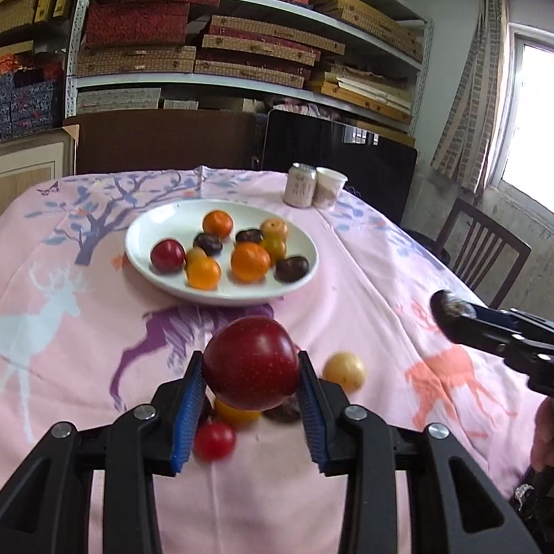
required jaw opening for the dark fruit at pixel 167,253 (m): 0.04
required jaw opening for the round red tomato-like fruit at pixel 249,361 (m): 0.04
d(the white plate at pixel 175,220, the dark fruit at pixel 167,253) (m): 0.13
